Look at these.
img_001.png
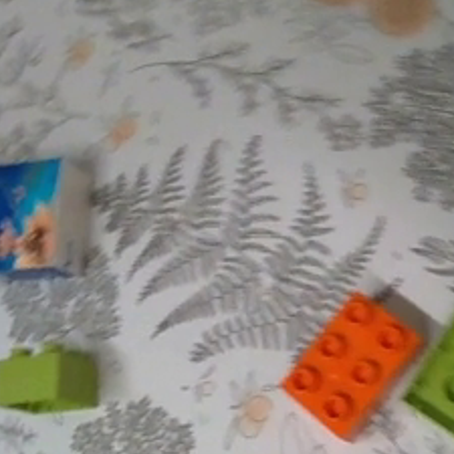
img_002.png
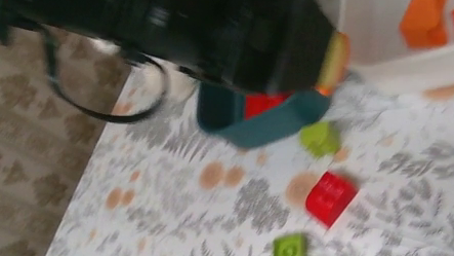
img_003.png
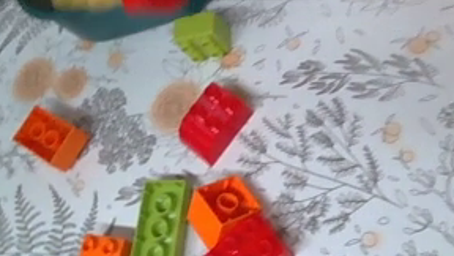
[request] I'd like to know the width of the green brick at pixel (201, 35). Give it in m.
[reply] 0.041 metres.
